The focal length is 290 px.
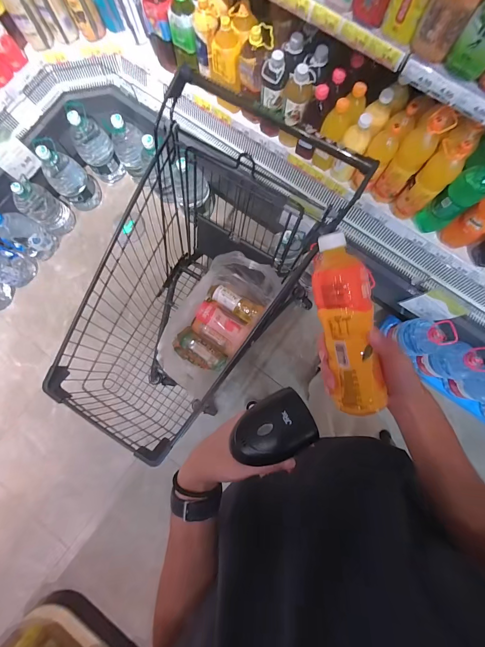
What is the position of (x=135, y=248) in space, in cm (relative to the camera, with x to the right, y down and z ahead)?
(-29.2, -20.3, 78.9)

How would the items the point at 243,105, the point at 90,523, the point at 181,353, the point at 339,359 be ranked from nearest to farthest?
the point at 339,359, the point at 243,105, the point at 181,353, the point at 90,523

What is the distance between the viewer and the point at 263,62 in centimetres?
92.3

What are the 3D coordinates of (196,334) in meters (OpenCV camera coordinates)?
(-0.148, 0.036, 0.940)

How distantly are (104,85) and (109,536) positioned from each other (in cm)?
197.2

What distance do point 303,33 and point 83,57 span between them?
92.5cm

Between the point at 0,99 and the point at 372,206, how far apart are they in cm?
152.1

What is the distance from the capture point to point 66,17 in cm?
110.2

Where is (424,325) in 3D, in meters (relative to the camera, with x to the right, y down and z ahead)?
(0.753, 0.007, 1.199)

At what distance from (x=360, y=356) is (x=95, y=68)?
1.61 m

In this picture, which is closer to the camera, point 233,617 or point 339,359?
point 233,617

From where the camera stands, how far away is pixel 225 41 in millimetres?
917

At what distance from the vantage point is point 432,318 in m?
1.11

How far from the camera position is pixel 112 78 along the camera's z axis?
1.22m

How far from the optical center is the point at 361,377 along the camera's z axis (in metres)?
0.34

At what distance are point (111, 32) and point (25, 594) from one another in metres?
2.37

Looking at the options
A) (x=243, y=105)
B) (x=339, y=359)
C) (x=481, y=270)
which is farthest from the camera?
(x=481, y=270)

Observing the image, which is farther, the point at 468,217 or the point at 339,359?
the point at 468,217

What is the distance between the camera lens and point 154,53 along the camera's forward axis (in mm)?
1166

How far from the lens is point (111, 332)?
2.853 feet

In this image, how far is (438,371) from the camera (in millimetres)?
1213

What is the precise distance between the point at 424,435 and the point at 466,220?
0.89 m

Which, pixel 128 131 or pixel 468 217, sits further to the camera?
pixel 128 131
